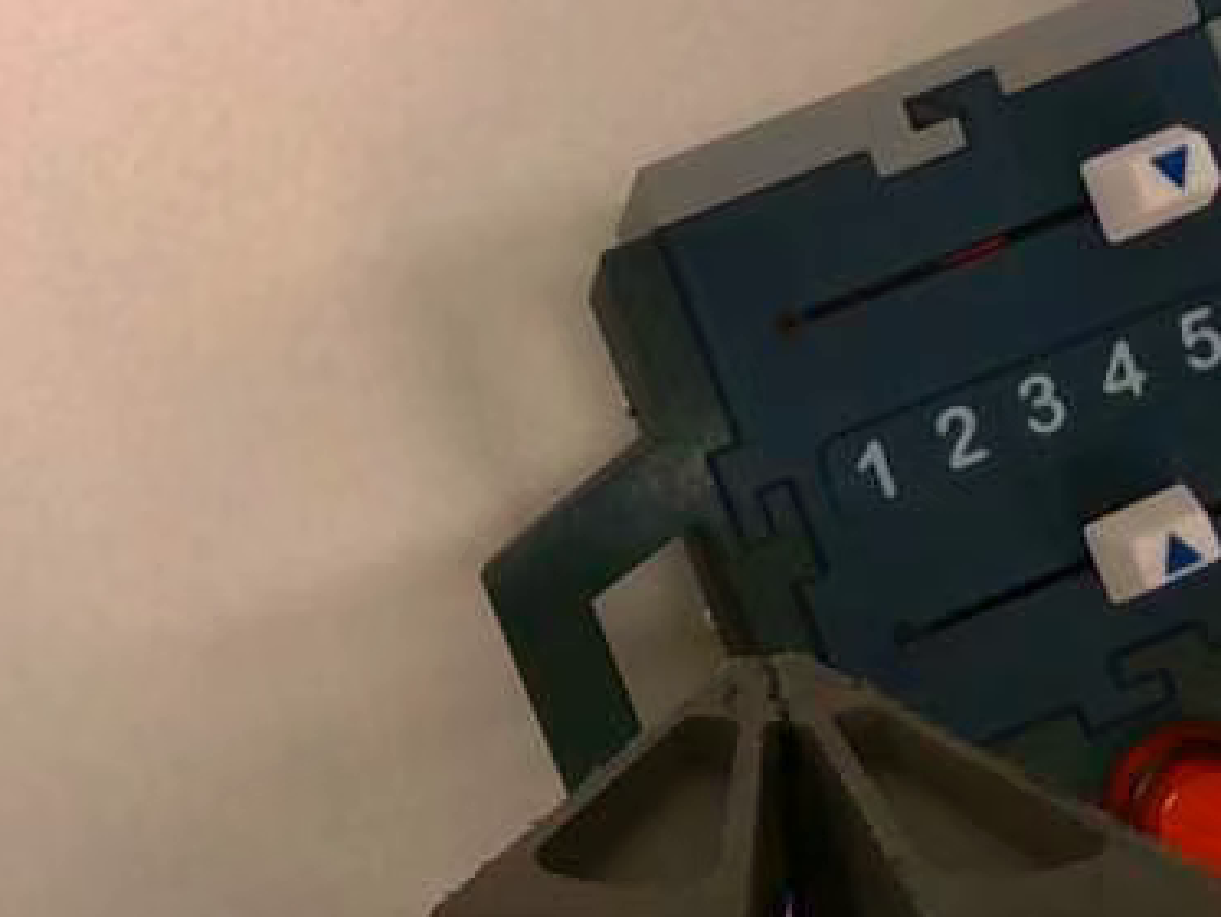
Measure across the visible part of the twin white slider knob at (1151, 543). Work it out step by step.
Physical size ≈ 2.0 cm
Edge pixels: (1094, 569), (1211, 517)
Size in pixels = √((1211 − 1094)² + (569 − 517)²) = 128 px
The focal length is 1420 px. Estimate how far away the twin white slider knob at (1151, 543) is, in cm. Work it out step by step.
Depth = focal length × physical size ÷ size in pixels = 1420 × 2.0 ÷ 128 = 22.2 cm
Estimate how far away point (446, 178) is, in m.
0.31
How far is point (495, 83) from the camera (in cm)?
31.2
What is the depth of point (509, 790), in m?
0.32
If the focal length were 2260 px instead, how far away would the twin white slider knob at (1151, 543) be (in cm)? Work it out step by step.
Depth = focal length × physical size ÷ size in pixels = 2260 × 2.0 ÷ 128 = 35.3 cm
